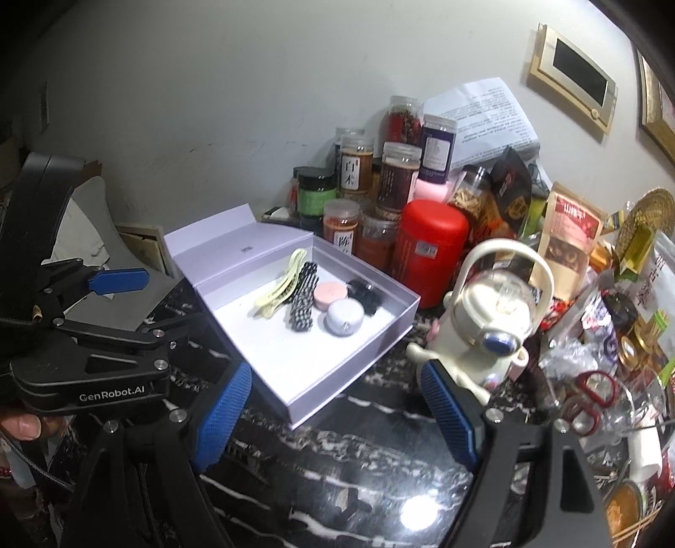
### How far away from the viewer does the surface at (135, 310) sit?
0.696 metres

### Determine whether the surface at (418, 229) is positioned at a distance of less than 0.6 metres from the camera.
yes

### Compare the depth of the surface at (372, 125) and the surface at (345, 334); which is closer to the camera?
the surface at (345, 334)

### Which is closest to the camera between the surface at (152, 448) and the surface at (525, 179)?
the surface at (152, 448)

